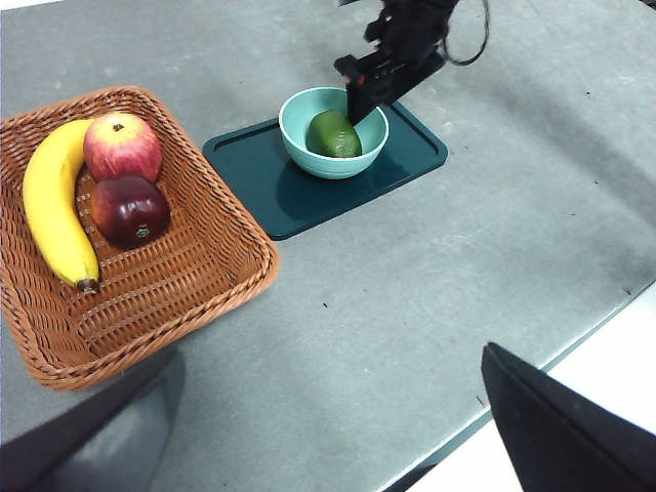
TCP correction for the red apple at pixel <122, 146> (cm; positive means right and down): -19.3, -0.8
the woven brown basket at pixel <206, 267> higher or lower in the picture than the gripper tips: higher
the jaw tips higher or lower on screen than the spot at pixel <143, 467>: higher
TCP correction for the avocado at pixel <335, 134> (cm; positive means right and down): -0.1, -0.9
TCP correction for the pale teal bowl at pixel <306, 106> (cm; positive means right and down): -3.3, -3.6
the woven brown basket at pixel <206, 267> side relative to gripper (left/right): left
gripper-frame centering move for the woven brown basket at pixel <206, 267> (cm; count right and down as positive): -12.2, 9.9
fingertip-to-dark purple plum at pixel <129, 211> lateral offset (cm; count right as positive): -17.7
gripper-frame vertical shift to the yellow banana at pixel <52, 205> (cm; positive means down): 3.7
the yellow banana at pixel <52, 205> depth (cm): 40.4
